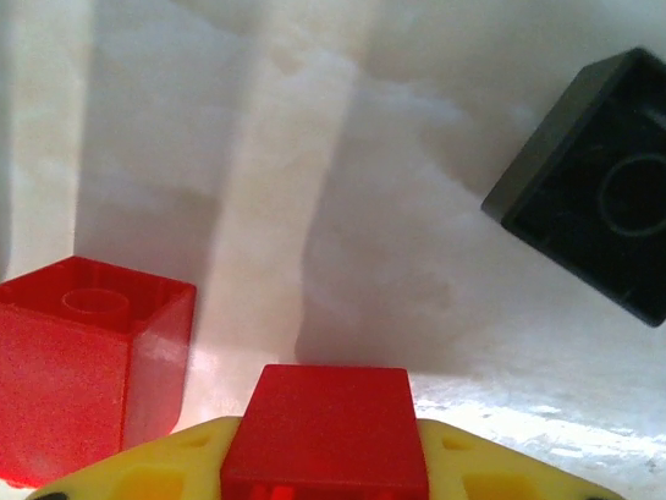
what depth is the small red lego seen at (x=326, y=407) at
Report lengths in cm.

I'd say 8.7 cm.

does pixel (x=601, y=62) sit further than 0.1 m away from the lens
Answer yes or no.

no

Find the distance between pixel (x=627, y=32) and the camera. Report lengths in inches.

Looks like 3.6 in.

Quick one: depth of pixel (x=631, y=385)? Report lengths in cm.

Its depth is about 10.6 cm.

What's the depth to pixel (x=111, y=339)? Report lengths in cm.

Estimated at 8.2 cm.

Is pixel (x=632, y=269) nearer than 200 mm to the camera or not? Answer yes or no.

yes

